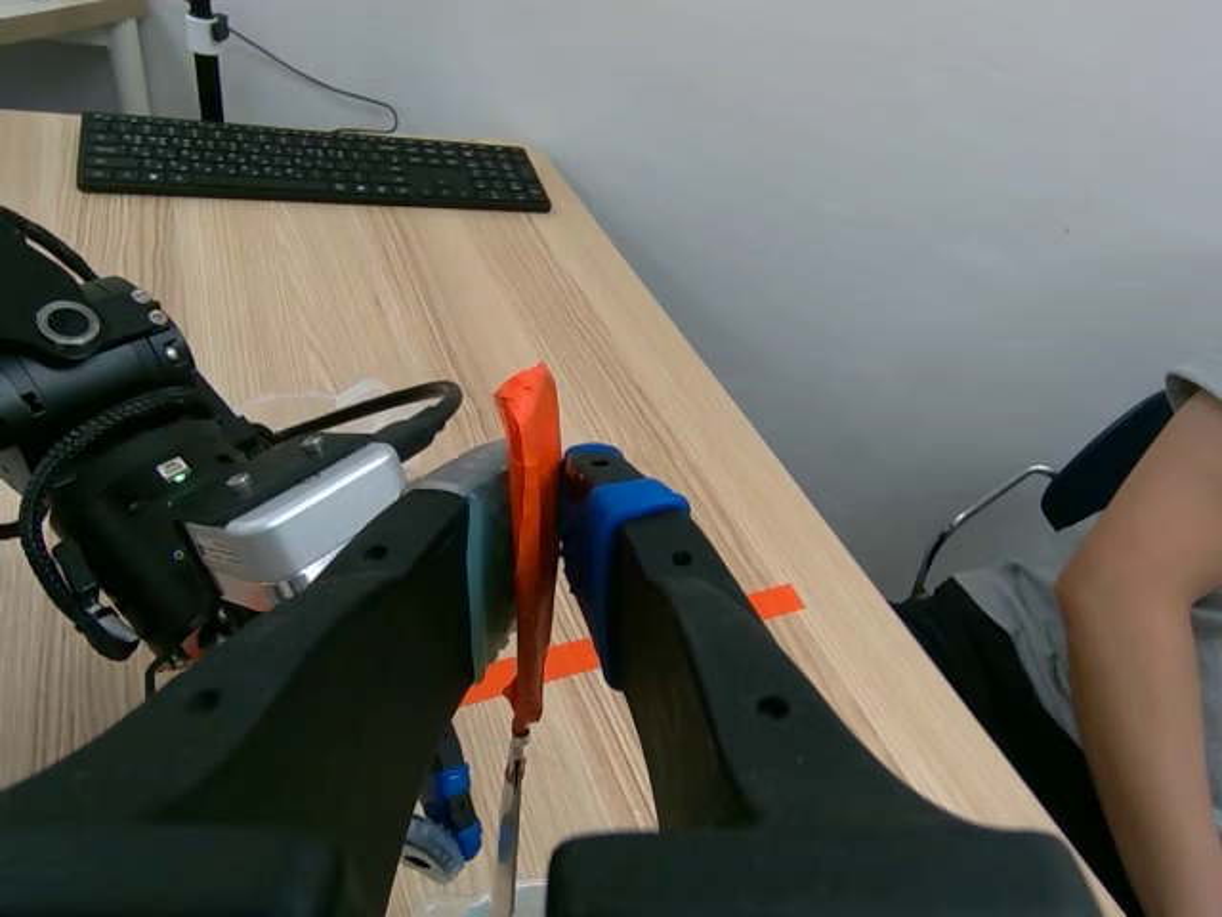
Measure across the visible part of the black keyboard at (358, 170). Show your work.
Real span ~ 41.2 cm
Opposite edges: (78, 151), (539, 183)
Span in the image = sqrt((539 - 78)**2 + (183 - 151)**2) = 462 px
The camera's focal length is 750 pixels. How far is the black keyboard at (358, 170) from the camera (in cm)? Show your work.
Distance = focal length * real span / span in the image = 750 * 41.2 / 462 = 66.9 cm
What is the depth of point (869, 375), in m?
0.937
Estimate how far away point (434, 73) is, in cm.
87.3
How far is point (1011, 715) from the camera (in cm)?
65.9
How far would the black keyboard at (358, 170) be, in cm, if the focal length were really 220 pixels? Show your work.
Distance = focal length * real span / span in the image = 220 * 41.2 / 462 = 19.6 cm
